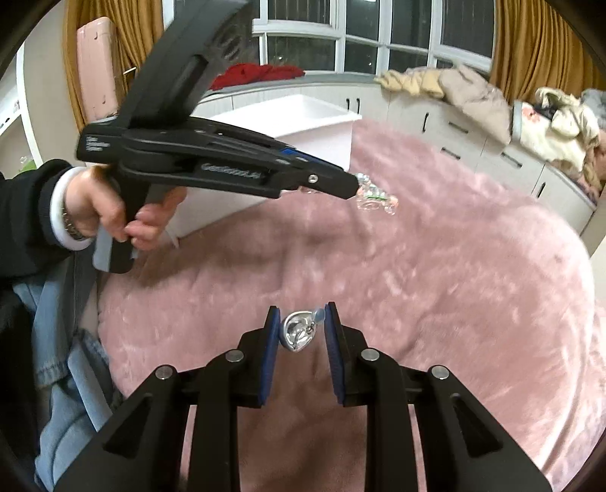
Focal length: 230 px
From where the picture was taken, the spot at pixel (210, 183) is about 10 cm away.
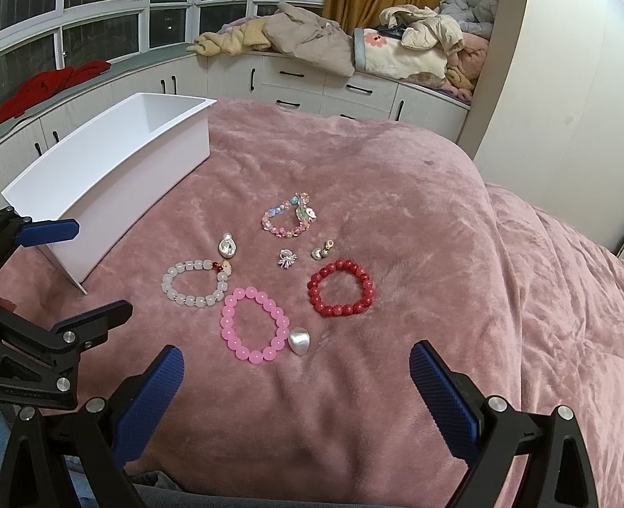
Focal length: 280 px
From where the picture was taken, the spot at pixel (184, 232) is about 31 cm away.
